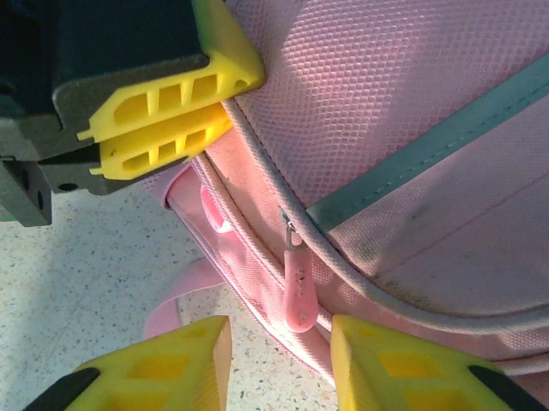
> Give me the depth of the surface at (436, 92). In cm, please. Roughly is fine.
8 cm
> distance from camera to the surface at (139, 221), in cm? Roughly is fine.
26 cm
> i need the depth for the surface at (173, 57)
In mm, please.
79 mm
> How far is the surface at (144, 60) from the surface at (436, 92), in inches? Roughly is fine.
3 in
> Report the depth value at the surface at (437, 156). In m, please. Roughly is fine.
0.08 m
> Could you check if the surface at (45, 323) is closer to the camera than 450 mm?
Yes
